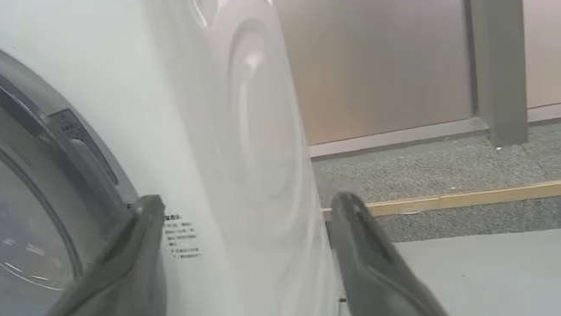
Prompt: Is the separation between the surface at x=409, y=62 and the camera under 600 millimetres?
Response: No.

Prompt: Estimate how far from the lens the surface at x=503, y=23 is. Measure in millimeters. A rough figure will do. Just the number.
Response: 1087

Prompt: How far does the camera sit from the surface at x=386, y=142, in millimeters? A rough figure will do. Just the number.
Response: 1288

Prompt: What's the distance between the surface at x=536, y=158 and the surface at x=386, y=142, in millimeters? A rough figure will do. Just the number.
Response: 383

